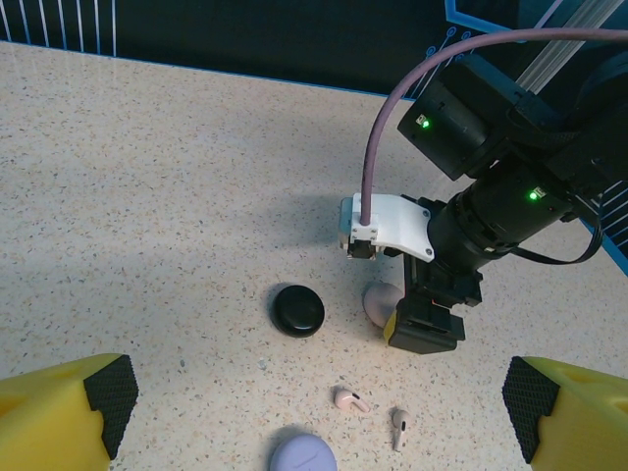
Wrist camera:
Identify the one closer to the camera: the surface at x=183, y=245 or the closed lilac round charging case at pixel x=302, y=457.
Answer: the closed lilac round charging case at pixel x=302, y=457
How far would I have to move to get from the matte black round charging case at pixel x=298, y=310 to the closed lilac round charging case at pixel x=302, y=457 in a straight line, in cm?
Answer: approx. 11.6 cm
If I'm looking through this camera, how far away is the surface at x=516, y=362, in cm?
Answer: approx. 8.6 cm
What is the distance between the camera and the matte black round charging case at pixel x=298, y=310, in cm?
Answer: approx. 34.2 cm
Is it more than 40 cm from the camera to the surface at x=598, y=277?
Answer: yes
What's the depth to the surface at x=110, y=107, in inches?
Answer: approx. 16.9 in
